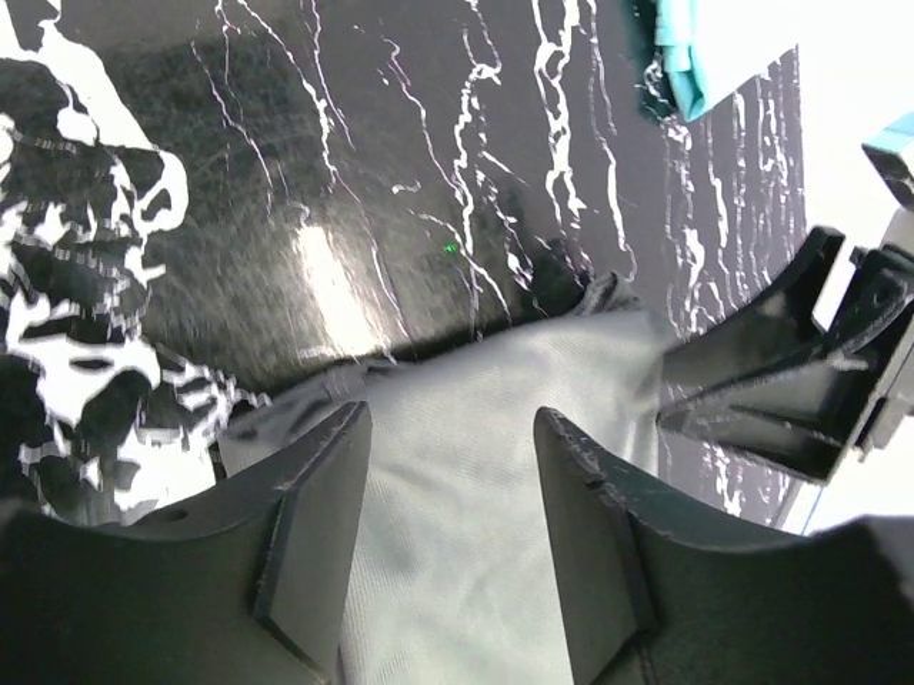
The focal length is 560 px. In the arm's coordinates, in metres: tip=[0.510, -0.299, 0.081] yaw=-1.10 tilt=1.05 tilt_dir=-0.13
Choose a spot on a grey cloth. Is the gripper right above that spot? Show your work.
Grey cloth: pixel (452, 602)
Spot straight below the gripper: (331, 394)
Offset right in the picture ≈ 0.034 m
Offset up in the picture ≈ -0.078 m
Picture right, in the arm's axes = (cos(yaw), sin(yaw)) = (cos(-1.10), sin(-1.10)) = (0.454, -0.891)
Picture up, in the arm's axes = (-sin(yaw), cos(yaw)) = (0.891, 0.454)
Move = offset right × picture right + offset up × picture up = 0.034 × (0.454, -0.891) + (-0.078) × (0.891, 0.454) = (-0.054, -0.066) m
Target = tip + move = (0.510, -0.299) + (-0.054, -0.066) = (0.456, -0.365) m
Length of the move = √((-0.054)² + (-0.066)²) = 0.085 m
Lined up (within 0.02 m)? 0.085 ≥ 0.02, so no
